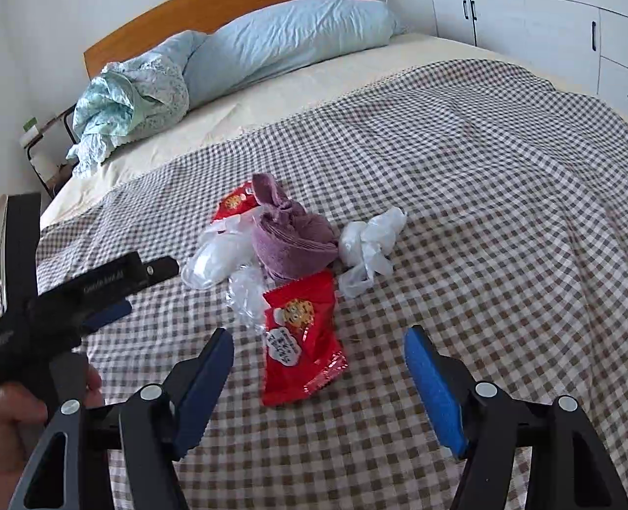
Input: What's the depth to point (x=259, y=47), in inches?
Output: 33.9in
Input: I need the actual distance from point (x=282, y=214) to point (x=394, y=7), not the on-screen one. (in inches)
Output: 75.7in
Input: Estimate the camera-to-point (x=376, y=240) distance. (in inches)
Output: 9.3in
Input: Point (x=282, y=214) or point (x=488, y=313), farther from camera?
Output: Point (x=282, y=214)
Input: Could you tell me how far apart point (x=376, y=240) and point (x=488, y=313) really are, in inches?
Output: 4.1in
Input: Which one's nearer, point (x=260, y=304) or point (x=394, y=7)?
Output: Point (x=260, y=304)
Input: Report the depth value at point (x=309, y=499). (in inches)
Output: 5.2in
